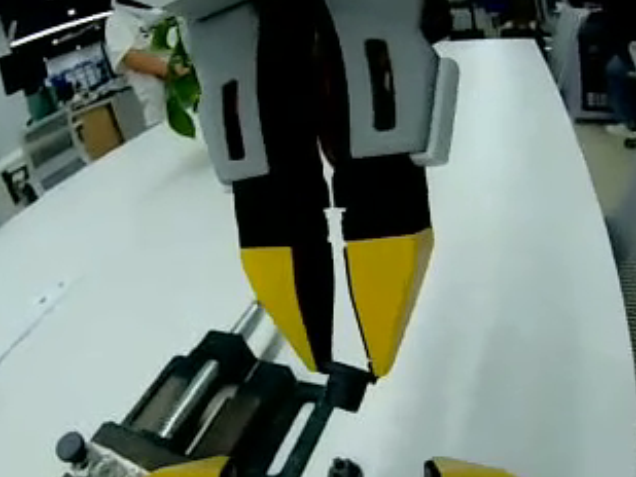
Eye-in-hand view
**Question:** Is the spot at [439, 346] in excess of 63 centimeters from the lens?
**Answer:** no

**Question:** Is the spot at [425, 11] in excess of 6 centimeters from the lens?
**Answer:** yes

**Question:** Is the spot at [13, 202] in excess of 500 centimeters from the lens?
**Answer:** no

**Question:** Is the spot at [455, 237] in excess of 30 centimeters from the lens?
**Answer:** yes

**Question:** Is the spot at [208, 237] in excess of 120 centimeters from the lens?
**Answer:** no

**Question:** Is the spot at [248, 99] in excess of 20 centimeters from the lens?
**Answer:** no

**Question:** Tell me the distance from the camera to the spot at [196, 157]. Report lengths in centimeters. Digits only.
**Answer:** 84.2

